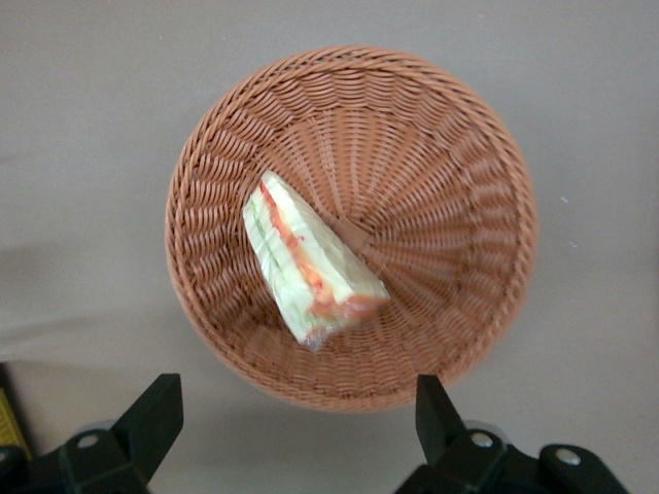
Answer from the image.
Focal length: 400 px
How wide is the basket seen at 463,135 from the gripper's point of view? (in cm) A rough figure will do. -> Roughly 29 centimeters.
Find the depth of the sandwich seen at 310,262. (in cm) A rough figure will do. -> 27 centimeters, roughly.
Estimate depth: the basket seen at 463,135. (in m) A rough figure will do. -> Estimated at 0.31 meters.
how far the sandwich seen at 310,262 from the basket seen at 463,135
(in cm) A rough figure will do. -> Just about 16 centimeters.
